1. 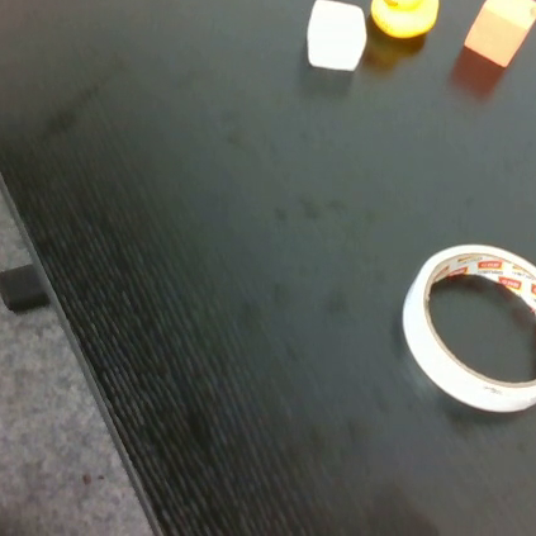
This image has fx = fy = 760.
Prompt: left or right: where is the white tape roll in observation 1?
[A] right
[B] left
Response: A

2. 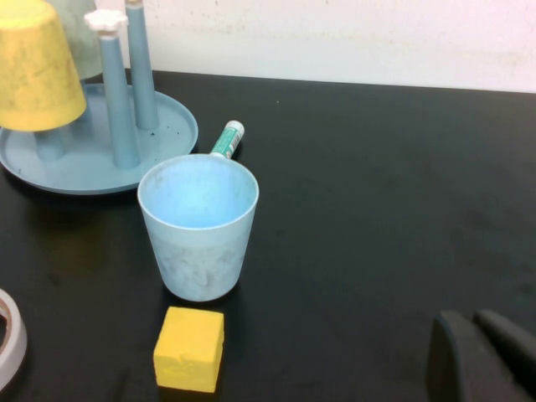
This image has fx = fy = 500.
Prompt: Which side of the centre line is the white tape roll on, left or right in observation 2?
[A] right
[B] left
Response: B

